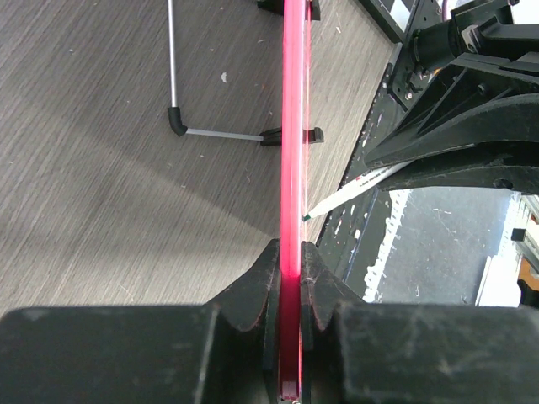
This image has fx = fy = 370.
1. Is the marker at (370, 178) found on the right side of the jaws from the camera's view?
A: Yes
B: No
A
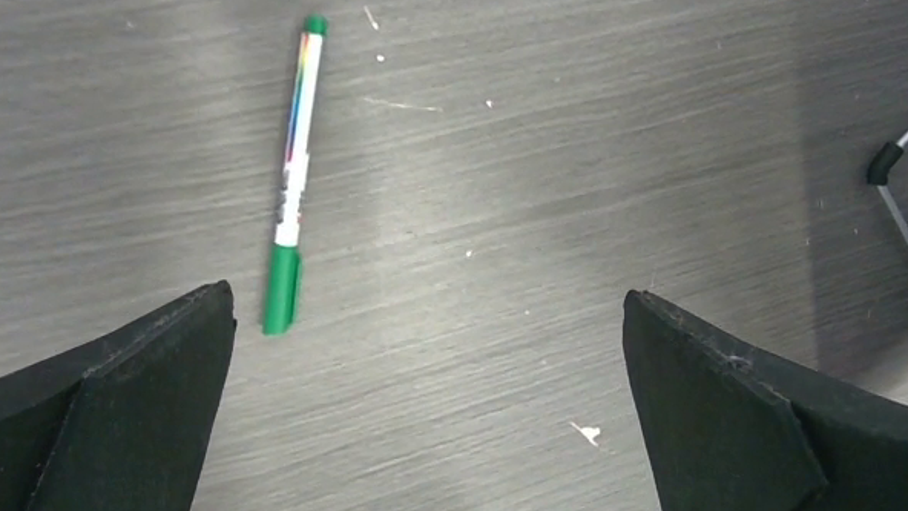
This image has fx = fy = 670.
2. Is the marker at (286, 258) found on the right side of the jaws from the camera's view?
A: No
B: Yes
A
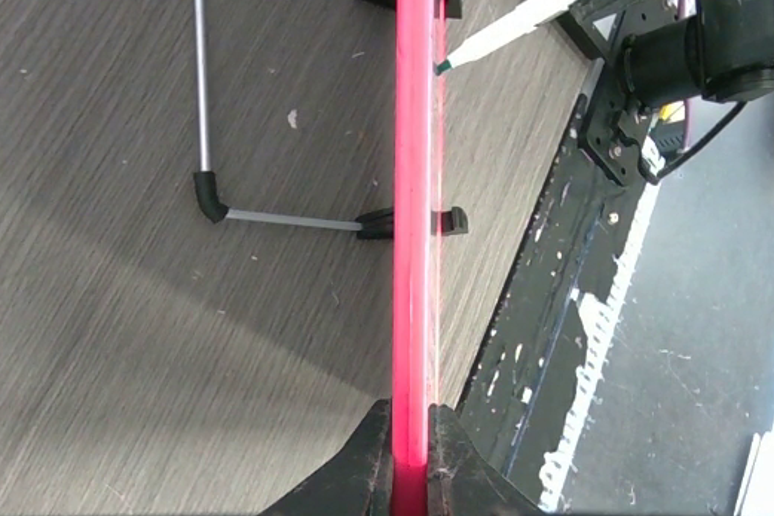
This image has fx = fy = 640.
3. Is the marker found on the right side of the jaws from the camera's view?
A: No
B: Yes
B
